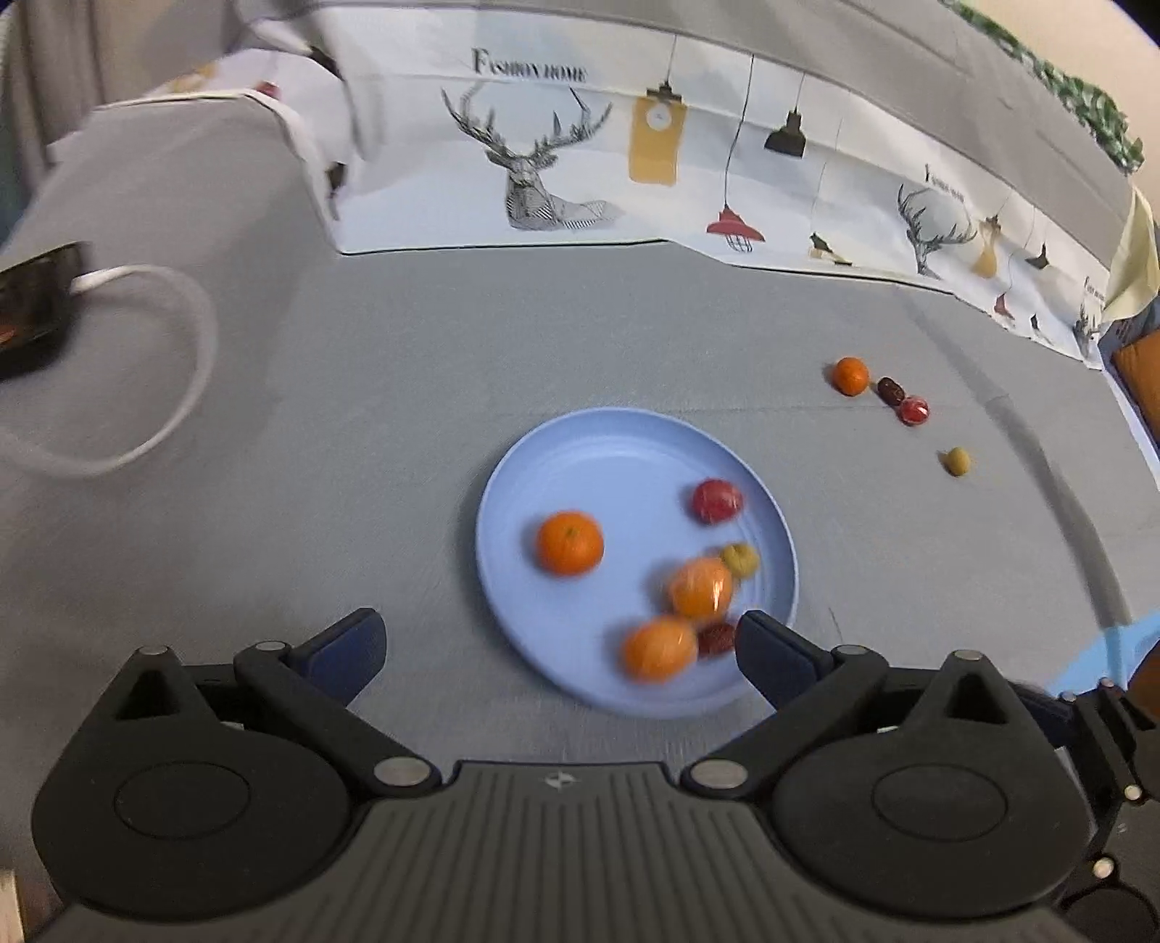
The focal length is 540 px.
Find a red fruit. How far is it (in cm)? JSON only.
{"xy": [718, 499], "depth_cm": 33.4}
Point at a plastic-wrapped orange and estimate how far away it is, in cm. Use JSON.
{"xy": [662, 646], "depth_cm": 26.8}
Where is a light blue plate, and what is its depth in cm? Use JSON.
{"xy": [630, 469], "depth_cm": 35.0}
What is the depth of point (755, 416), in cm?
41.5
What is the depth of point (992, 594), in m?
0.36
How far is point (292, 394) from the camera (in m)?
0.31
